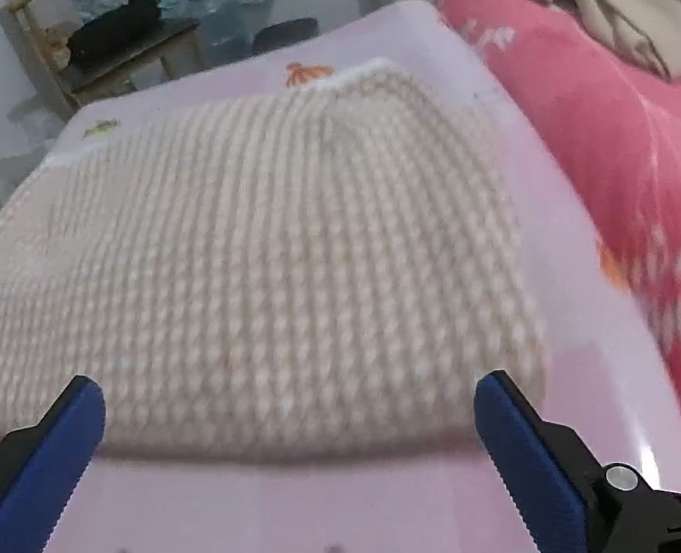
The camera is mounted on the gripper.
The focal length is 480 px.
Query: Would you say pixel (287, 2) sits under 90 cm away from the camera?
Result: no
Query: How far into the scene is pixel (318, 56), counting from the camera (centimeters)? Tell me briefly.
Result: I'd estimate 55.5 cm.
Query: From the viewpoint of this shot, is pixel (210, 325) under 53 cm away?
Result: yes
